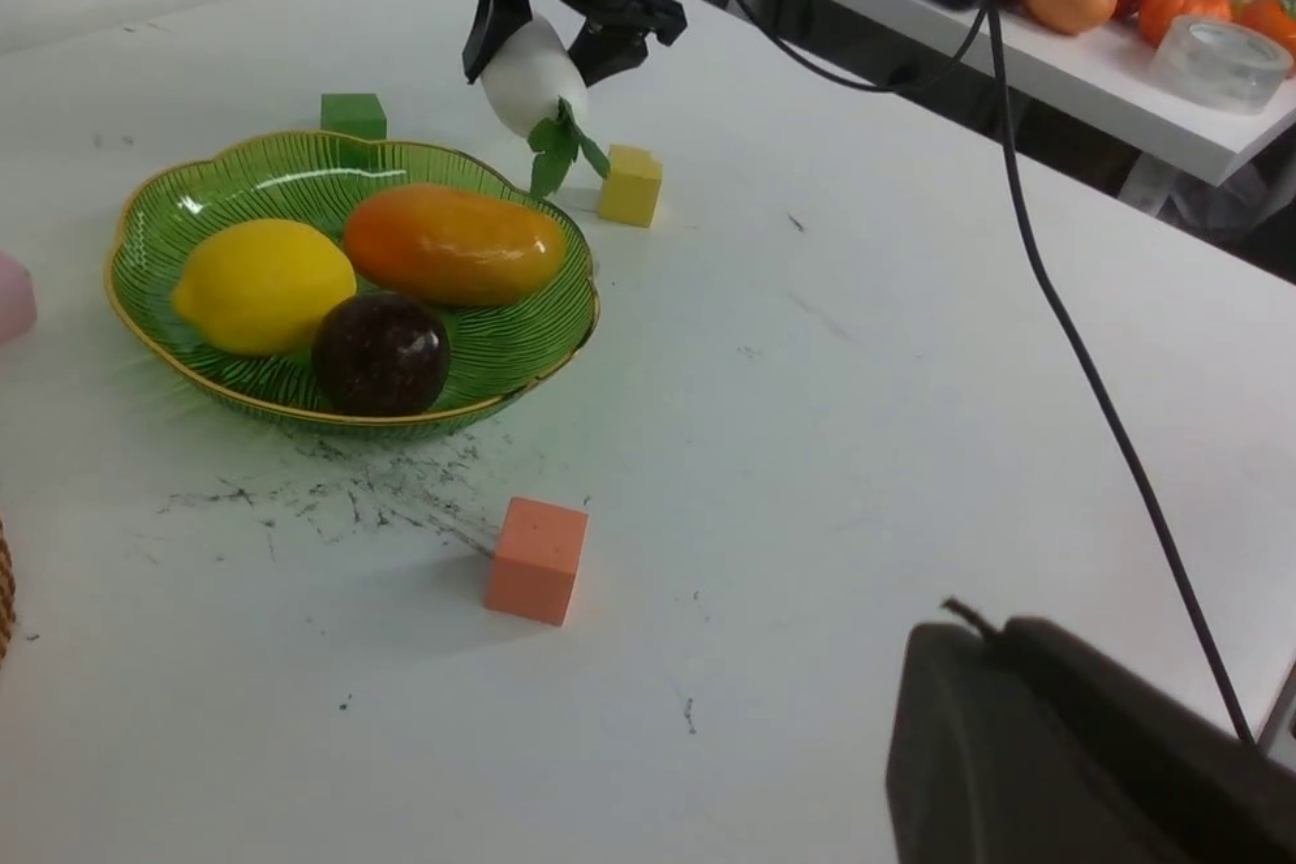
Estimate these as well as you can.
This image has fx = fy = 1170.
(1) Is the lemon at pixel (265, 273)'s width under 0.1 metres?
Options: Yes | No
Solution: Yes
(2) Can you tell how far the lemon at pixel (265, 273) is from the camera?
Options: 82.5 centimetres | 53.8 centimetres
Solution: 53.8 centimetres
